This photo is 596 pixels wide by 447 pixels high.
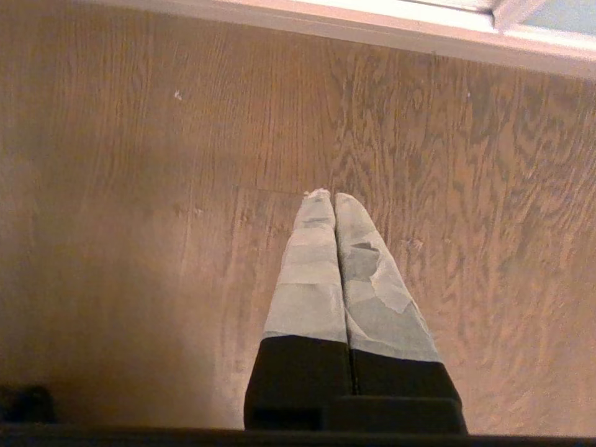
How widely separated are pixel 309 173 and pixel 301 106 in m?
0.094

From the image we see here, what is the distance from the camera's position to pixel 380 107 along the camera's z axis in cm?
56.3

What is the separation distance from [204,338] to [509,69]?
0.579 metres

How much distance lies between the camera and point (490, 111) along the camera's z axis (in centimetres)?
57.1

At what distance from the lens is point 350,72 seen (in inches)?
21.94

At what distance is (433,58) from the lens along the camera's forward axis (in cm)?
56.1

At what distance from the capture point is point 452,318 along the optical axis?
0.591 metres

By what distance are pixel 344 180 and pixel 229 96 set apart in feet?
0.650

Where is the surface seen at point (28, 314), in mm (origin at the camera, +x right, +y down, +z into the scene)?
(-381, 129, 555)

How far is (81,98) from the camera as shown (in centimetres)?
54.2

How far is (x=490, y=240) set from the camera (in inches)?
23.04

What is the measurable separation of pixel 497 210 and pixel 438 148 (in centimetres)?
12.7

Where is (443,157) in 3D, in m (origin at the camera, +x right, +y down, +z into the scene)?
(0.208, -0.094, 0.572)

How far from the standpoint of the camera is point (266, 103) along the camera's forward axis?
55.5 centimetres

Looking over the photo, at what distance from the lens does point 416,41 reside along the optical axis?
0.539 meters

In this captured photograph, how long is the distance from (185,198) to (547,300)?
0.552 m

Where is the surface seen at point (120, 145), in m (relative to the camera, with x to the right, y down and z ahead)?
(-0.246, -0.108, 0.548)

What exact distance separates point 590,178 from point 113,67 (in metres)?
0.700
